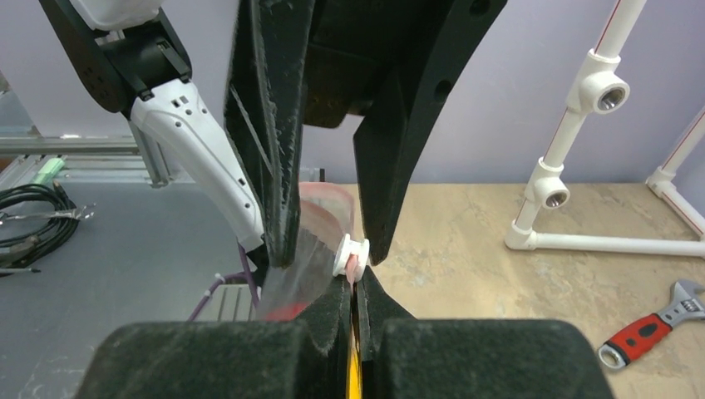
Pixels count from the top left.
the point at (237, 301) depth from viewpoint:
502 mm
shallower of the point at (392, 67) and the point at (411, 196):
the point at (392, 67)
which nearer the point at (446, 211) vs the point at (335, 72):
the point at (335, 72)
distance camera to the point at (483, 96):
648 mm
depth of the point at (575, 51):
599 mm
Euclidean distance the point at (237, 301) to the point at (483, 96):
533 mm
